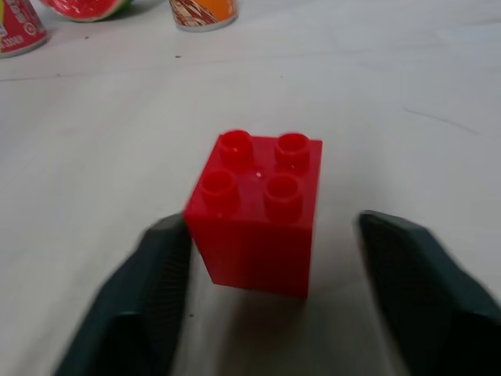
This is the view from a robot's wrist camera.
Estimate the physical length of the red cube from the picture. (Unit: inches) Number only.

2

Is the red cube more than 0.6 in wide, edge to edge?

yes

